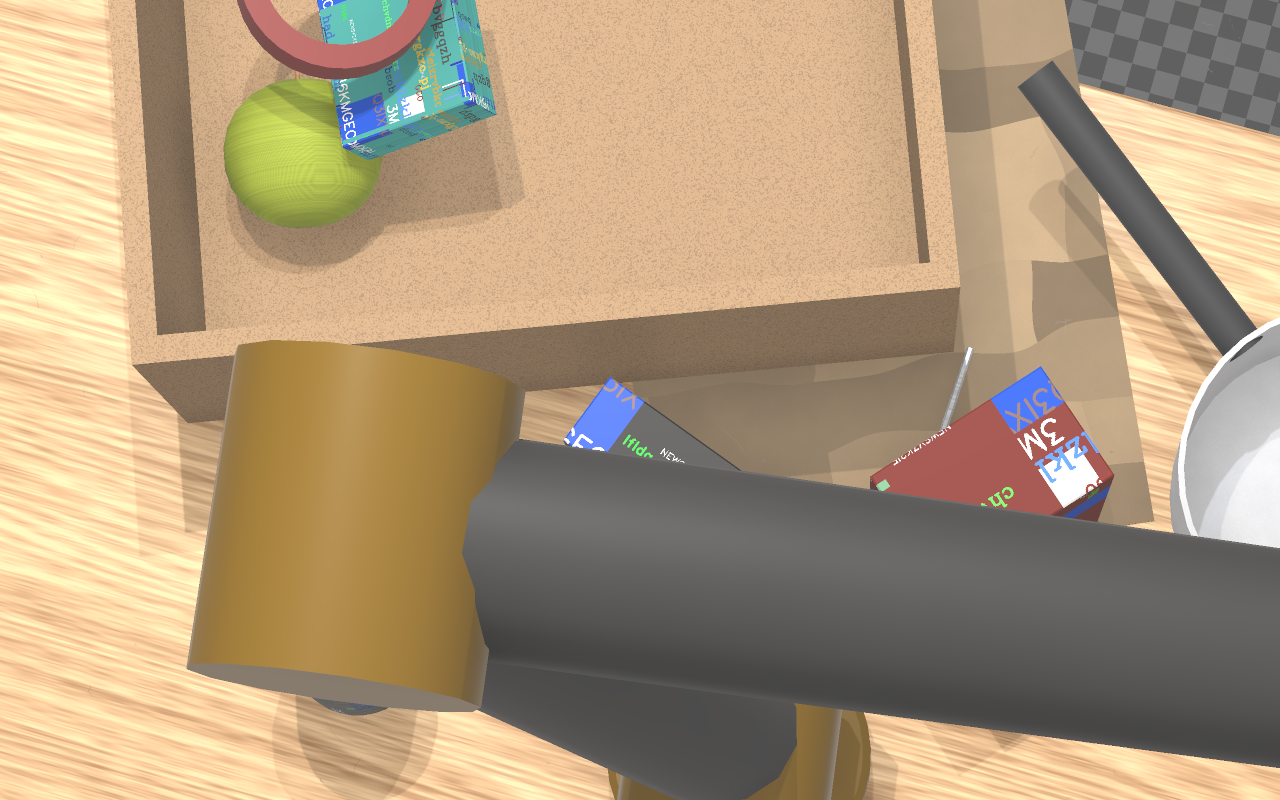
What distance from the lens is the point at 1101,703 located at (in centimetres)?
145.9

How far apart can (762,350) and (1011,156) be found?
17.9 centimetres

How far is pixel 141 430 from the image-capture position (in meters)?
2.202

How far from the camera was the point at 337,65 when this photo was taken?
2.083 m

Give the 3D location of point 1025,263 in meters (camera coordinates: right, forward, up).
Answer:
(0.200, 2.192, 0.071)

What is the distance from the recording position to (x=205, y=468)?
2197mm

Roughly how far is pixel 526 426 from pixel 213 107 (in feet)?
0.783

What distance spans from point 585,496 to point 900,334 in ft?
2.358

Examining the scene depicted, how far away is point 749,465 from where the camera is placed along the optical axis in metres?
2.181

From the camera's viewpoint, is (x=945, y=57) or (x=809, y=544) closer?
(x=809, y=544)

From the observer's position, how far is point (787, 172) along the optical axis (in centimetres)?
220.4

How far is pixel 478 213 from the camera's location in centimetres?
220.9

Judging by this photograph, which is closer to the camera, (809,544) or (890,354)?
(809,544)

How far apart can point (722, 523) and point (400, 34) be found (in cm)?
71.1

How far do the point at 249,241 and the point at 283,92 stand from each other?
0.324 ft

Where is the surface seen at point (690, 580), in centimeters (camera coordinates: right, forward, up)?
(1.7, 142.4, -6.1)

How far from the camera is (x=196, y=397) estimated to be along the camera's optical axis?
2132 millimetres

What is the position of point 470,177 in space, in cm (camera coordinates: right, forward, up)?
(-8.9, 221.2, 11.7)

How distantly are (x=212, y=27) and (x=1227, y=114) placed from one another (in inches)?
43.93

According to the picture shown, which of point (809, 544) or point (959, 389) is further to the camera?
point (959, 389)

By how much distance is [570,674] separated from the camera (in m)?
1.610
